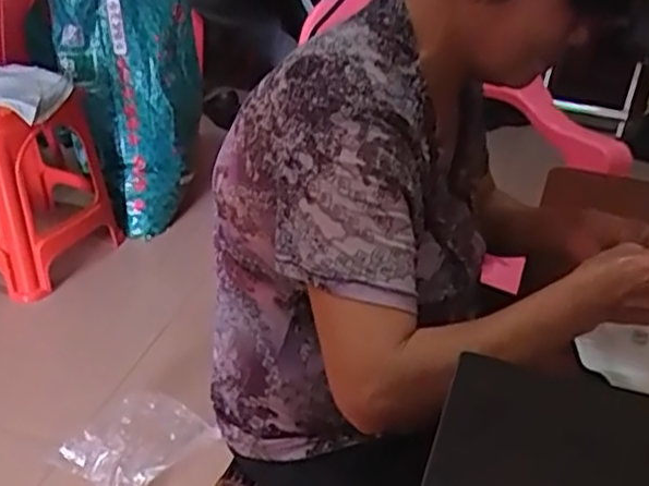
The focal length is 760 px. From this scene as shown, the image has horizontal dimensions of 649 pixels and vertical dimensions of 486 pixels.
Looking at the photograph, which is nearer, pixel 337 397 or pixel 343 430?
pixel 337 397

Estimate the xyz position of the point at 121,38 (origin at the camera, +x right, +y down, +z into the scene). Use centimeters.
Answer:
(-44.5, -44.8, 163.9)

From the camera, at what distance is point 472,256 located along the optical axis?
2.634 ft

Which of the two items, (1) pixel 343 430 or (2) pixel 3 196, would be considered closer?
(1) pixel 343 430

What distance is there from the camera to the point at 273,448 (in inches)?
31.03

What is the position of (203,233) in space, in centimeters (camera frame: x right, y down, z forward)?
(-28.2, -2.2, 175.2)

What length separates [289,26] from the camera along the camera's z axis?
6.670ft

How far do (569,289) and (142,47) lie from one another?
4.153 ft

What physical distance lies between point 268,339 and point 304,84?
258 mm

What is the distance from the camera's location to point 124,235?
5.867 ft

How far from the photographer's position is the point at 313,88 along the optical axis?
0.653m

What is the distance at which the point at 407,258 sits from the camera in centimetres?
62.9

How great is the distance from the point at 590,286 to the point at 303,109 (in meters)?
0.284

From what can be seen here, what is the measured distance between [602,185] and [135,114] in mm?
1032

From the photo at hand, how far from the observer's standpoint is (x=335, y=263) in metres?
0.616

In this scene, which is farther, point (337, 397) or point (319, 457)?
point (319, 457)

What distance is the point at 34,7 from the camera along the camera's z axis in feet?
5.876

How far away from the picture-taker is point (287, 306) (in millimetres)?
757

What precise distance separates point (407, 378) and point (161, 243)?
128.5cm

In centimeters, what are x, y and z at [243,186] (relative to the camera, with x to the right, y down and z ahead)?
(-7.7, -5.3, 71.6)

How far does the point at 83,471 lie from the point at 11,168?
62.7 centimetres

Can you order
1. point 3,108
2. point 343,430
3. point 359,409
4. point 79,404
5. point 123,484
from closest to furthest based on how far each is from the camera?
1. point 359,409
2. point 343,430
3. point 123,484
4. point 3,108
5. point 79,404

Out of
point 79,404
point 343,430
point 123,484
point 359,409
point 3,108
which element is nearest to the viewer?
point 359,409
